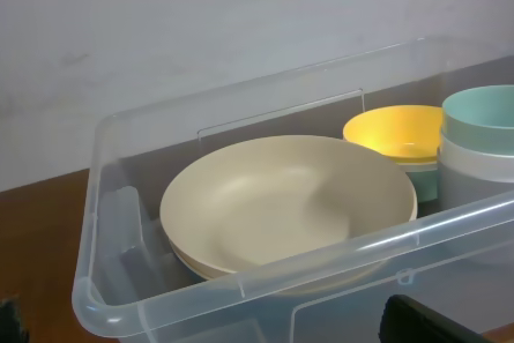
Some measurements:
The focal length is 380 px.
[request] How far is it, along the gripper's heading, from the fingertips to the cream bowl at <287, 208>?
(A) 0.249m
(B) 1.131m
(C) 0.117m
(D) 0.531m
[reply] (A) 0.249m
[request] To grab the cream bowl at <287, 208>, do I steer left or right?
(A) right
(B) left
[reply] (A) right
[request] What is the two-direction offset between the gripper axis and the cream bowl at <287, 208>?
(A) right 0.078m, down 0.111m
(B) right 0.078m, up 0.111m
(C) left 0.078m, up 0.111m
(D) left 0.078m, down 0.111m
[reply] (A) right 0.078m, down 0.111m
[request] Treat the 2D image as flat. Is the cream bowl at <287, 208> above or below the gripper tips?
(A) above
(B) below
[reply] (A) above
